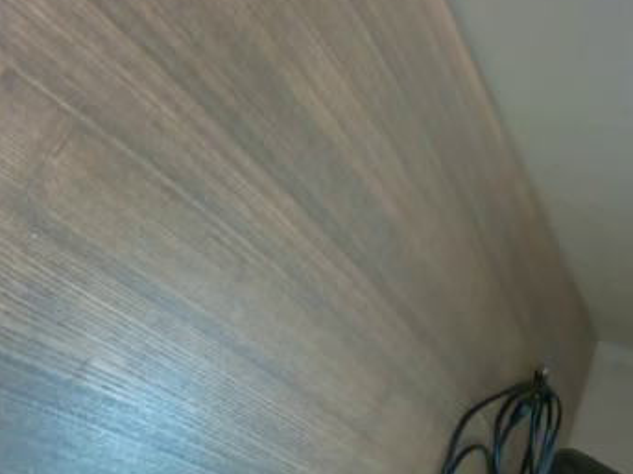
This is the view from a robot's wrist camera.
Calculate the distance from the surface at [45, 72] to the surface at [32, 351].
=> A straight line from the surface at [45, 72] to the surface at [32, 351] would be 122 millimetres long.
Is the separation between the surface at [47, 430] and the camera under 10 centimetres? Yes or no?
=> no
